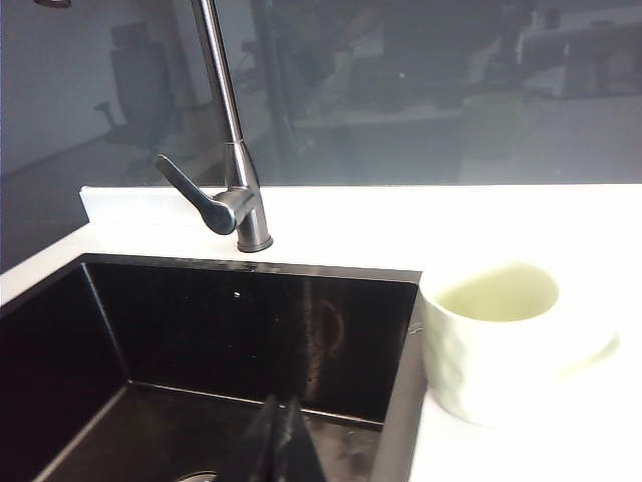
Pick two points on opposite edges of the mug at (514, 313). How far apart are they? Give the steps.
Actual size ≈ 10.3 cm
Endpoints: (506, 260), (529, 412)
Size in the image = sqrt((529 - 506)^2 + (412 - 260)^2) = 154 px
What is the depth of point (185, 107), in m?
0.632
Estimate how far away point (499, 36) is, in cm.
49.1
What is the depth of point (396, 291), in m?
0.482
